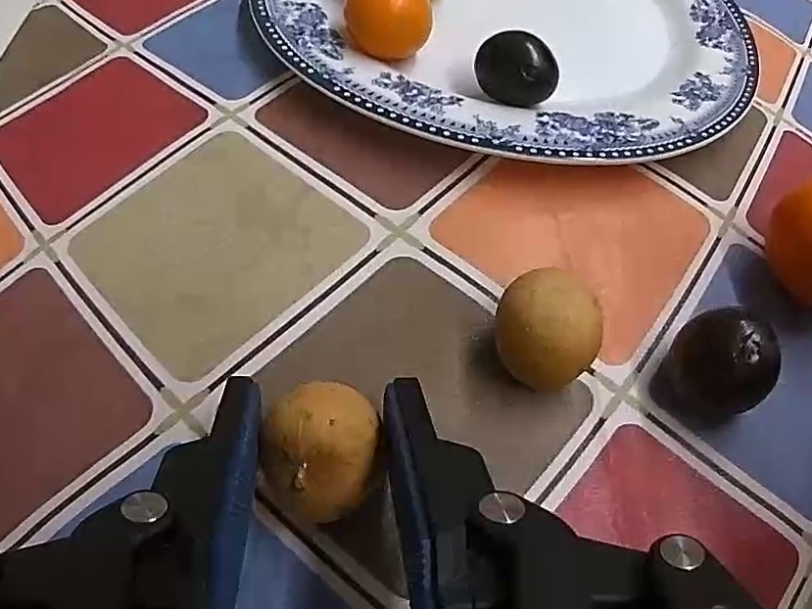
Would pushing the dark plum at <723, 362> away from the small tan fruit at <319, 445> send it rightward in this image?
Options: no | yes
yes
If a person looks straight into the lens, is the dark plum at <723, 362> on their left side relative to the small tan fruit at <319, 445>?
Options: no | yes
yes
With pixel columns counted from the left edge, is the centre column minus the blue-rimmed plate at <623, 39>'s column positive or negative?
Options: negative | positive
negative
